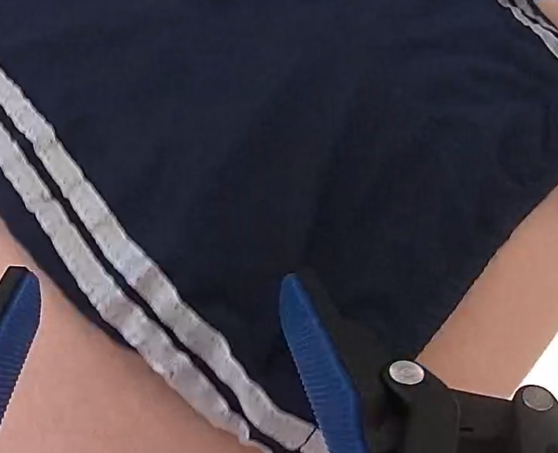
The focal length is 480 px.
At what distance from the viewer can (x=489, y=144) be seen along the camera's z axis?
0.885 ft

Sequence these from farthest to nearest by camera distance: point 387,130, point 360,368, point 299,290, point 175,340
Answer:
1. point 387,130
2. point 175,340
3. point 299,290
4. point 360,368

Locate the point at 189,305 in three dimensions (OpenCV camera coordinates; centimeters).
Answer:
(-3.6, 3.3, 19.6)

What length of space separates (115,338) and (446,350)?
168 millimetres

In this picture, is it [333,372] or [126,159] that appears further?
[126,159]

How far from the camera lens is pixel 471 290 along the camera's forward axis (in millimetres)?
258

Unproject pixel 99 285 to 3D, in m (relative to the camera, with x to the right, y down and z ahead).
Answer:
(-0.074, 0.026, 0.192)

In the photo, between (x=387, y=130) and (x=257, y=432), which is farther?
(x=387, y=130)

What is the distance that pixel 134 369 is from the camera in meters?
0.201

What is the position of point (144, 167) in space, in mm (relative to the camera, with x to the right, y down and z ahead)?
(-60, -26, 209)

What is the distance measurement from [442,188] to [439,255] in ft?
0.120

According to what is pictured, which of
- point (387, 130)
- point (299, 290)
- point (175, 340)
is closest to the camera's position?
point (299, 290)

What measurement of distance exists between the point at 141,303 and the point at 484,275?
189mm

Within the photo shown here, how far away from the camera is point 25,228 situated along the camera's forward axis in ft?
0.629

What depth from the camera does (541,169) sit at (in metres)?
0.289

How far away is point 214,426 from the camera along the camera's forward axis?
0.203 metres

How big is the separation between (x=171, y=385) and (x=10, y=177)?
118 millimetres

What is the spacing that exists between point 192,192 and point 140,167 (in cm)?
2.6

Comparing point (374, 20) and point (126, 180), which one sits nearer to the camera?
point (126, 180)

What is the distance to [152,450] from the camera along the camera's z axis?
19.3cm

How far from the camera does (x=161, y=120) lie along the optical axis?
21.8cm

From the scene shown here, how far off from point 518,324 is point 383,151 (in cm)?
13.6

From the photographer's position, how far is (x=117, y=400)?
195 millimetres
